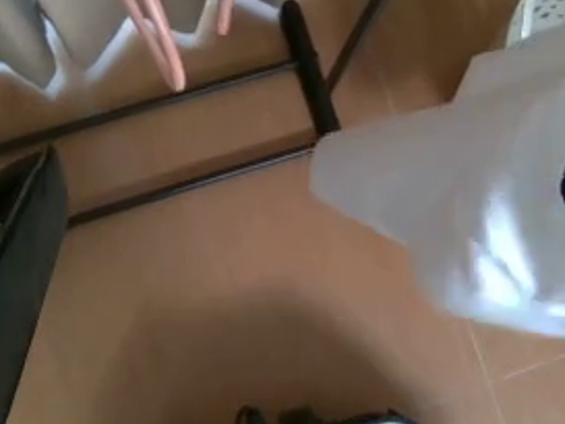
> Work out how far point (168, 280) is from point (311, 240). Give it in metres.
0.27 m
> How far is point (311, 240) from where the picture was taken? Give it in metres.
1.27 m
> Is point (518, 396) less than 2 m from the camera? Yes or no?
Yes
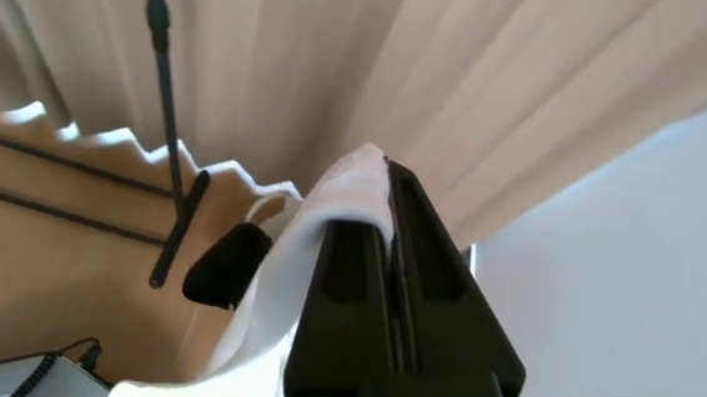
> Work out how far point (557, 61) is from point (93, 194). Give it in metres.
1.33 m
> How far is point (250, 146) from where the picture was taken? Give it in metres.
1.29 m
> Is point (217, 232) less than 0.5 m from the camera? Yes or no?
No
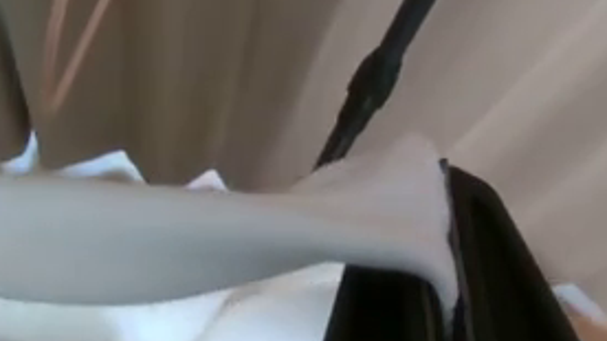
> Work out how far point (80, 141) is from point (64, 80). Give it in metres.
0.20 m
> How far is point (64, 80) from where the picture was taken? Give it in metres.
1.09 m
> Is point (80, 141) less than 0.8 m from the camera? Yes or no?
No
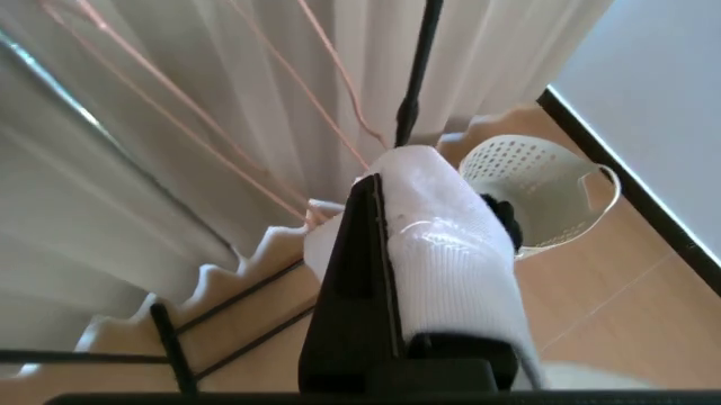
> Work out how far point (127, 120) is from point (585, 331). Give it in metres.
1.47 m
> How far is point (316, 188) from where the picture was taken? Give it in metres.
1.32 m
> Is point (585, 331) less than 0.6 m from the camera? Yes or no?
No
